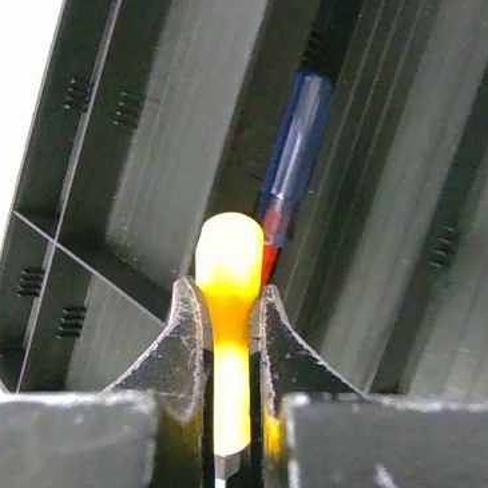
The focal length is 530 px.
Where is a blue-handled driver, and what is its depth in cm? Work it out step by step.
Location: (297, 139)
Opposite edges: (263, 260), (318, 74)
Size in the image = √((318 − 263)² + (260 − 74)²) = 194 px
Actual size ≈ 8.9 cm
Depth = focal length × actual size / size in the image = 530 × 8.9 / 194 = 24.3 cm
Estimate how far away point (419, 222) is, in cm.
20.7
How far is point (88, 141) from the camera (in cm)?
24.9
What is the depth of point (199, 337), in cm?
10.3
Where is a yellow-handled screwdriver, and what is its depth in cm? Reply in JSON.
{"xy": [229, 262], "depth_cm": 13.0}
